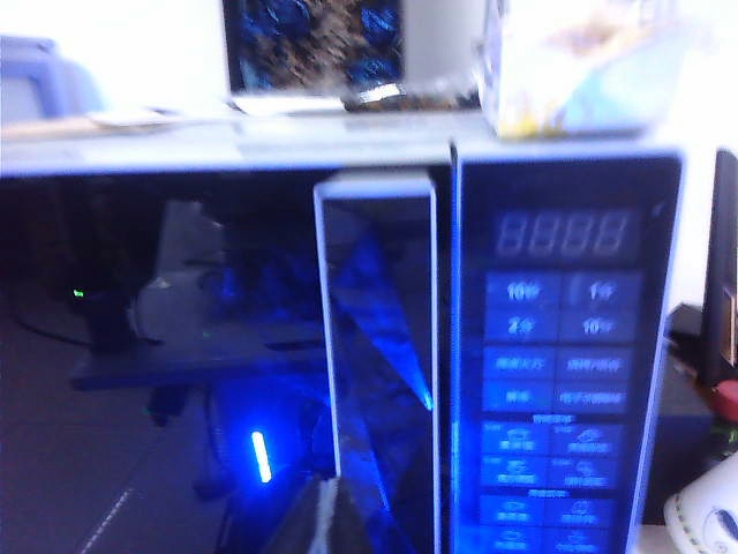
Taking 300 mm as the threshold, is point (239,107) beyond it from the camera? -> yes
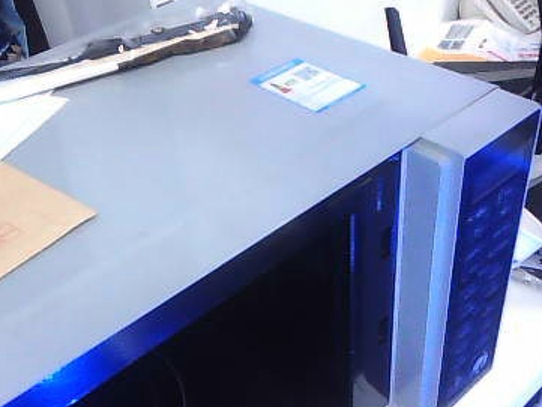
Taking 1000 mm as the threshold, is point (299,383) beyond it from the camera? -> no
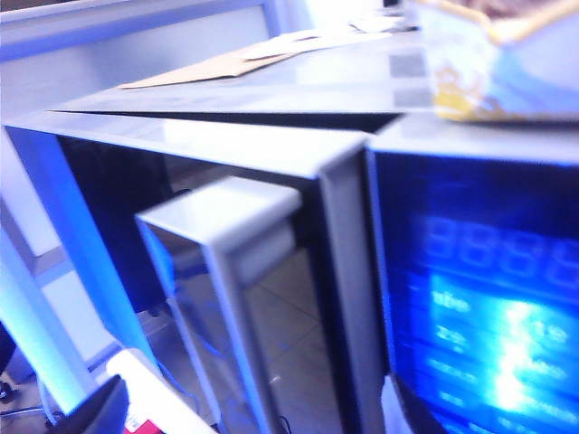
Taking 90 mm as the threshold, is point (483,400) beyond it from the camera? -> yes
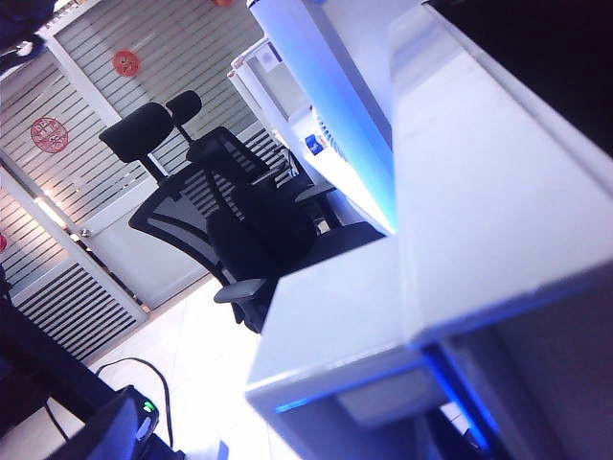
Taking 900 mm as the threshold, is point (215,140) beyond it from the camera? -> yes
